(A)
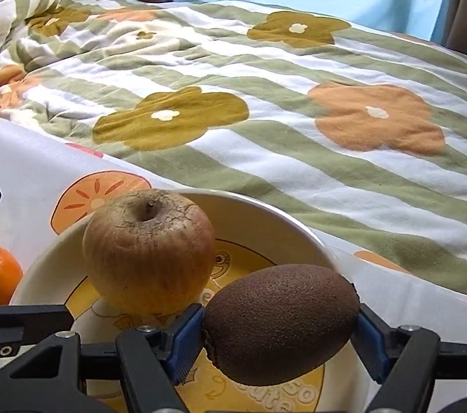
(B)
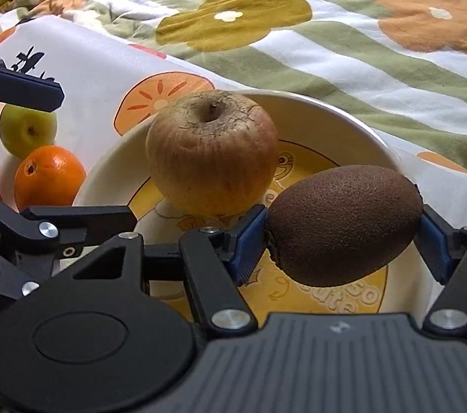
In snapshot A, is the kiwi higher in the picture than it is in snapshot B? no
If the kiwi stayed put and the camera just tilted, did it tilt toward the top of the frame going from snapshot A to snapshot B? no
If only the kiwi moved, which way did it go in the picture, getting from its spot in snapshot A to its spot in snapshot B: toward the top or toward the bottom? toward the top
